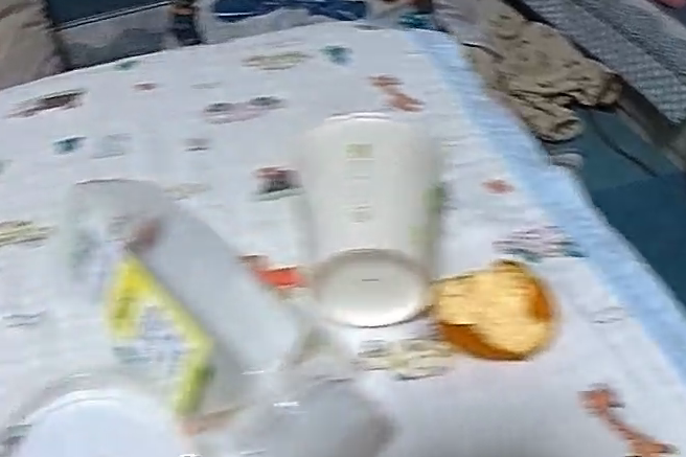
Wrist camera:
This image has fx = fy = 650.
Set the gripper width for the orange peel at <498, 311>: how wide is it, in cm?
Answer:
5.3 centimeters
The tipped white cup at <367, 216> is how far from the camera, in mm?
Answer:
264 millimeters
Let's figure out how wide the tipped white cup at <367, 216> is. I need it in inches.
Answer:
2.3 inches
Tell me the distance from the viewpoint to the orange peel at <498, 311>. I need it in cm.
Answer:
28.2 centimeters
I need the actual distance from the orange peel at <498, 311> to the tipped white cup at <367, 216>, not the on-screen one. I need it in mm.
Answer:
71 millimeters
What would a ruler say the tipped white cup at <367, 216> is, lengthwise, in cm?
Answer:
10.0 centimeters
